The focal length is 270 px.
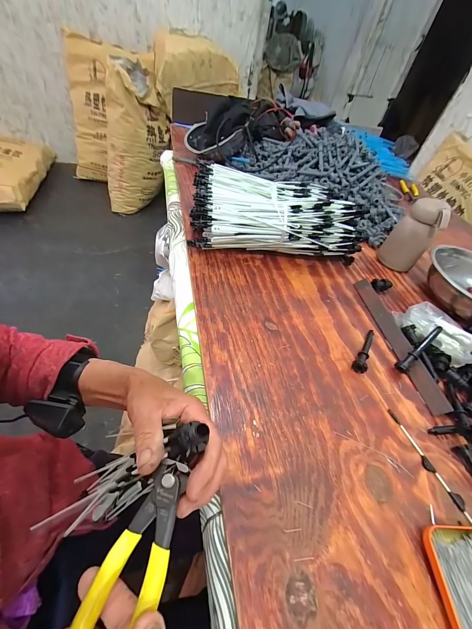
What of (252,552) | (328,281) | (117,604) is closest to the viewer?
(117,604)

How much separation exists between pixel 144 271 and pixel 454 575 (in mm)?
1662

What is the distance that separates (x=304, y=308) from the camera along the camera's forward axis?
47.7 centimetres

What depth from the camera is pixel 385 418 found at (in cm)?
35.9

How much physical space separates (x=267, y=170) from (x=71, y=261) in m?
1.349

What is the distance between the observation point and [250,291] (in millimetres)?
485

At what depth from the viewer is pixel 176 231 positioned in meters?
0.602

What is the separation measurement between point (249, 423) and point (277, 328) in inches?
6.48

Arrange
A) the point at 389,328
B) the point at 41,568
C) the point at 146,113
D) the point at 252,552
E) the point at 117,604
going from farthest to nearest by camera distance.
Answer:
1. the point at 146,113
2. the point at 389,328
3. the point at 41,568
4. the point at 252,552
5. the point at 117,604

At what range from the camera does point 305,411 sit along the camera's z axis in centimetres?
34.7

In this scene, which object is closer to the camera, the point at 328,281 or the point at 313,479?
the point at 313,479

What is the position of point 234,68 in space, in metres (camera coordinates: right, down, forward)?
(-0.007, -1.552, 1.673)

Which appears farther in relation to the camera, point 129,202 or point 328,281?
point 129,202

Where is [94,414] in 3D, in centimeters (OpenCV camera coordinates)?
(-53.7, 38.0, 100.7)

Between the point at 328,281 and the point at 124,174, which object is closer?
the point at 328,281

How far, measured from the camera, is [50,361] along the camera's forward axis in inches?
12.53

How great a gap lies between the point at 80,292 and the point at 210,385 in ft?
4.391

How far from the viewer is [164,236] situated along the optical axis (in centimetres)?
78.8

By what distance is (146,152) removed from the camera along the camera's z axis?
6.220 ft

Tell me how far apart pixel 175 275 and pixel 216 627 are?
46.6cm

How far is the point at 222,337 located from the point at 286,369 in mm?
105

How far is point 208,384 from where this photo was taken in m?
0.352

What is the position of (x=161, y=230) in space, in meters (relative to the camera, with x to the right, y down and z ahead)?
(-0.231, -0.258, 0.818)
